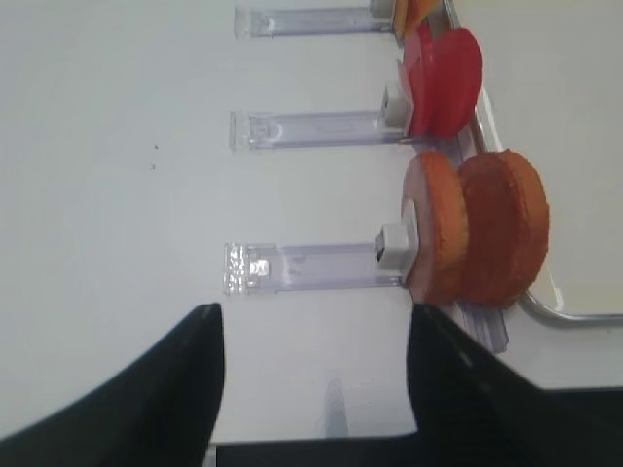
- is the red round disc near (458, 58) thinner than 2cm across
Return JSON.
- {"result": false}
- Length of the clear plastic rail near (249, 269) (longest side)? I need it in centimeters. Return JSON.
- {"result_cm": 10.8}
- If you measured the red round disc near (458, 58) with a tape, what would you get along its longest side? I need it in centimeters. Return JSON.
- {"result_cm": 7.5}
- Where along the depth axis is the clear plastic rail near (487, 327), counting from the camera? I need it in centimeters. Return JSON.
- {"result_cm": 32.2}
